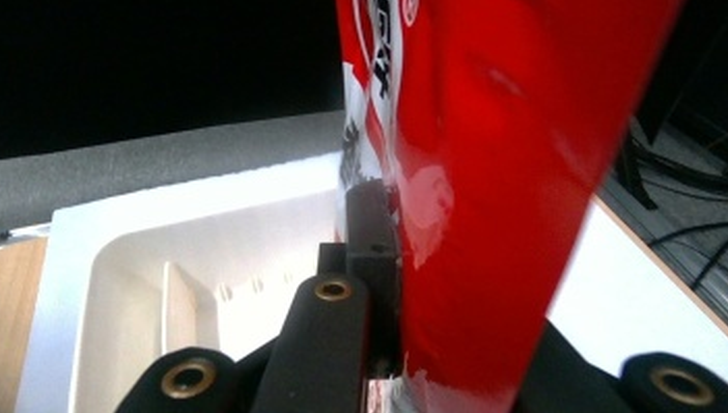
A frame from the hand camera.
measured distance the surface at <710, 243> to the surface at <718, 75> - 418 mm
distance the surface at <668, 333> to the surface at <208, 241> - 341 mm
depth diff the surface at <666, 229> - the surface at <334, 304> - 1142 mm
